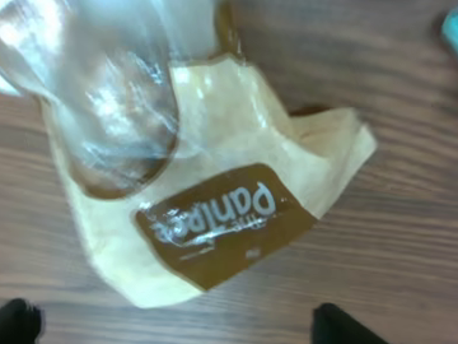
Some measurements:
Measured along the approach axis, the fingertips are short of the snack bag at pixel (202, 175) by 81 mm.
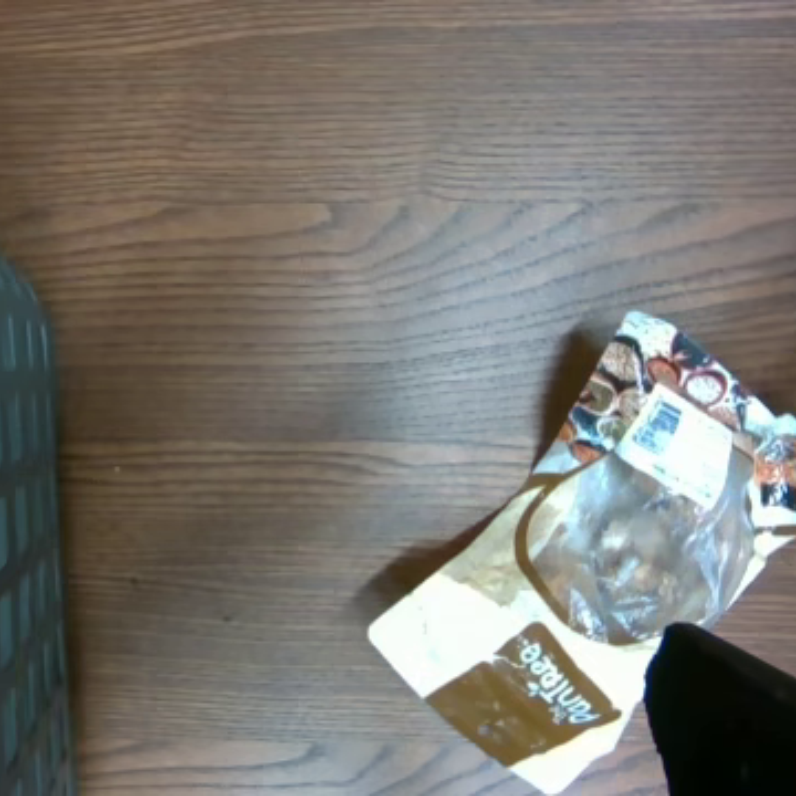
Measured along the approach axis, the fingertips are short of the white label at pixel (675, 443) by 208 mm.
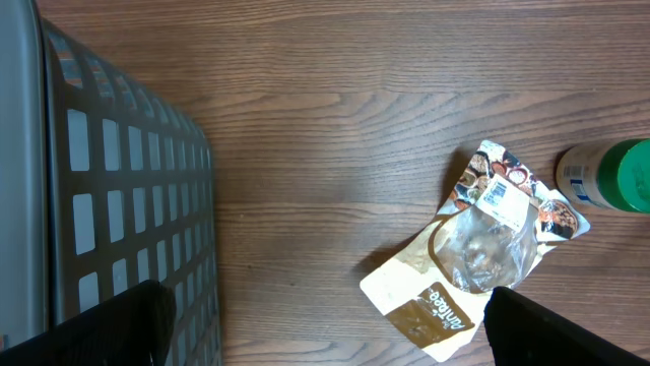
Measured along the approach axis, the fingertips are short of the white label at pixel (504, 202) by 208 mm.
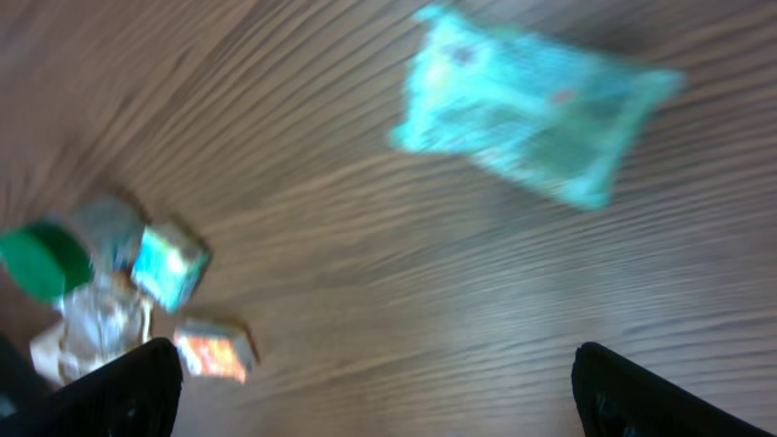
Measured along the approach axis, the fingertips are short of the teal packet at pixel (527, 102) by 138 mm.
